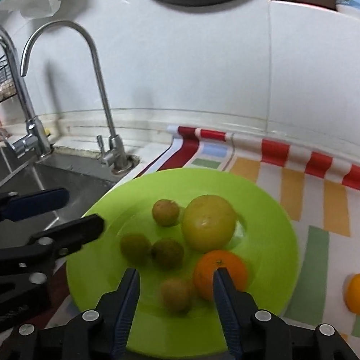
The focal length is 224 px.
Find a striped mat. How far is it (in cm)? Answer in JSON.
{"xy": [335, 203], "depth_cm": 23.7}
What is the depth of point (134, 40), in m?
0.287
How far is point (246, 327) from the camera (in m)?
0.074
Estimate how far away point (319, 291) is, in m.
0.161
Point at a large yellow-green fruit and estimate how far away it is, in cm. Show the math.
Location: (208, 222)
Endpoints: (195, 250), (222, 197)
Apparent size = sqrt((222 - 195)^2 + (250 - 197)^2) = 59 px
Physical size: about 5.1 cm
Distance from the camera = focal length * physical size / apparent size = 224 * 5.1 / 59 = 19.4 cm
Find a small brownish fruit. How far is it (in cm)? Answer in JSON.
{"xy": [176, 295], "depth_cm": 15.6}
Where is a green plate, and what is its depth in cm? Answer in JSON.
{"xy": [274, 218], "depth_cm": 20.9}
